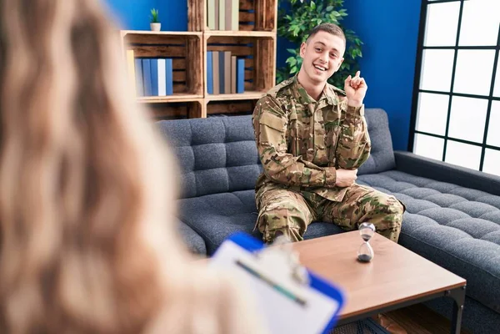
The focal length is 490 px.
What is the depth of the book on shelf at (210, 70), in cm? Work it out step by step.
Endpoints: (209, 51), (210, 94)
Physical size: about 29.6 cm
Apparent size = sqrt((210 - 209)^2 + (94 - 51)^2) = 43 px
Depth = focal length * physical size / apparent size = 490 * 29.6 / 43 = 337.3 cm
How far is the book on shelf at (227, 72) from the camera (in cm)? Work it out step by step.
Endpoints: (227, 51), (227, 93)
Physical size: about 29.8 cm
Apparent size = 93 - 51 = 42 px
Depth = focal length * physical size / apparent size = 490 * 29.8 / 42 = 347.7 cm
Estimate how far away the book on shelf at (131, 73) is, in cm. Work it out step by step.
Endpoints: (132, 49), (135, 92)
Physical size: about 26.8 cm
Apparent size = sqrt((135 - 132)^2 + (92 - 49)^2) = 43 px
Depth = focal length * physical size / apparent size = 490 * 26.8 / 43 = 305.4 cm
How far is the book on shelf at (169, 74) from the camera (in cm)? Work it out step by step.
Endpoints: (168, 58), (169, 95)
Physical size: about 24.4 cm
Apparent size = sqrt((169 - 168)^2 + (95 - 58)^2) = 37 px
Depth = focal length * physical size / apparent size = 490 * 24.4 / 37 = 323.1 cm
